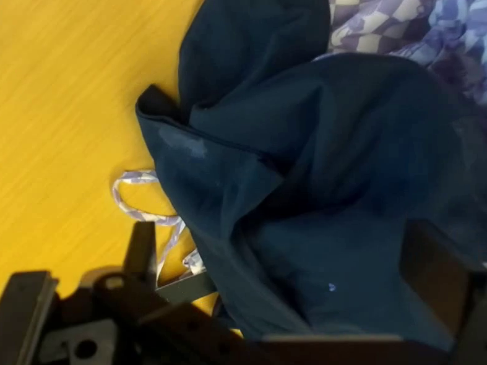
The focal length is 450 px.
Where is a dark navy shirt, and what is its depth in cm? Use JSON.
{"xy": [336, 176], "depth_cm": 25.2}
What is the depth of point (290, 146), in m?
0.257
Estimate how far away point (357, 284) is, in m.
0.257
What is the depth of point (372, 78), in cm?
23.3
